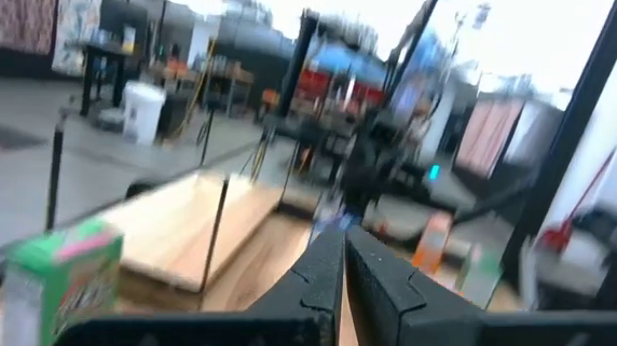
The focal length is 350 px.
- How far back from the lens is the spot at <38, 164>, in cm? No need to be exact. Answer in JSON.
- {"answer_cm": 275}
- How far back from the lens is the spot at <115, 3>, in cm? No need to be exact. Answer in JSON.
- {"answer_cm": 382}
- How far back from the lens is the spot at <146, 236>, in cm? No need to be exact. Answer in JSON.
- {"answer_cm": 47}
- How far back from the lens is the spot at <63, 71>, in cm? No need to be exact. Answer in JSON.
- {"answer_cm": 511}
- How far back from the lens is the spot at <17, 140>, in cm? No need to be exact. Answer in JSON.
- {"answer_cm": 308}
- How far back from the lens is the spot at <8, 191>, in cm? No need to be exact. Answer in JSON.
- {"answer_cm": 225}
